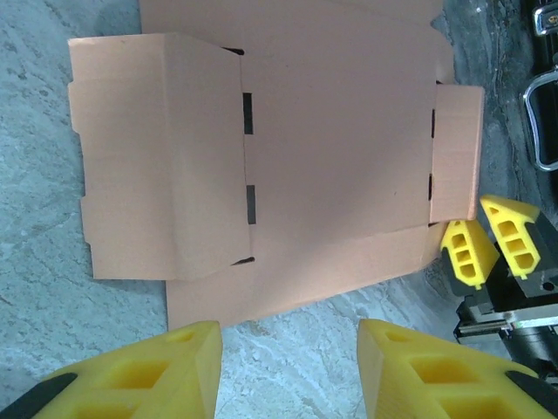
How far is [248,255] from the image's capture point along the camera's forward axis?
0.179 metres

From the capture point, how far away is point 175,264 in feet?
0.475

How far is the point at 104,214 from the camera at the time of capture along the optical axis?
143 mm

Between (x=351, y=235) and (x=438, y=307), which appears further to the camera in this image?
(x=438, y=307)

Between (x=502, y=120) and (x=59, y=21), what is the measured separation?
35.7 centimetres

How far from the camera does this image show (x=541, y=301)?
228 mm

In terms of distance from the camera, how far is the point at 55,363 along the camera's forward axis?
5.63 inches

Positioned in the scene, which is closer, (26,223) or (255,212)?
(26,223)

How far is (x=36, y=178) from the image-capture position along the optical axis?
0.133 meters

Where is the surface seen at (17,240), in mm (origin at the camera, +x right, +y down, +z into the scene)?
(-103, 12, 132)

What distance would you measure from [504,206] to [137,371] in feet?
0.840

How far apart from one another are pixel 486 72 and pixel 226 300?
29.9 cm

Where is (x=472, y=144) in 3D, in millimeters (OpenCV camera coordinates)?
(142, -49, 255)

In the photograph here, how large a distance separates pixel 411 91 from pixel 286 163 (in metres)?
0.108

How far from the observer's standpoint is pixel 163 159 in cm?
13.7

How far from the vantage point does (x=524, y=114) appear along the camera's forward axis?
342mm

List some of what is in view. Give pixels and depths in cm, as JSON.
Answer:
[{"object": "paper box", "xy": [331, 157], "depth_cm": 19.9}]

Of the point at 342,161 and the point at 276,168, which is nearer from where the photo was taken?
the point at 276,168
